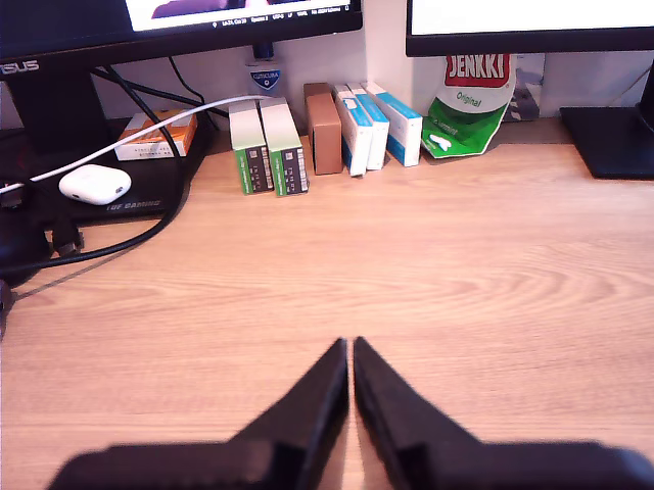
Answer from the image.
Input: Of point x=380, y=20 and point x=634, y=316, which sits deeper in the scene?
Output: Point x=380, y=20.
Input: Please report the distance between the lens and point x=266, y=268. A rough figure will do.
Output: ~36 cm.
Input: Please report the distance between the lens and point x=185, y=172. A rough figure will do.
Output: ~48 cm.
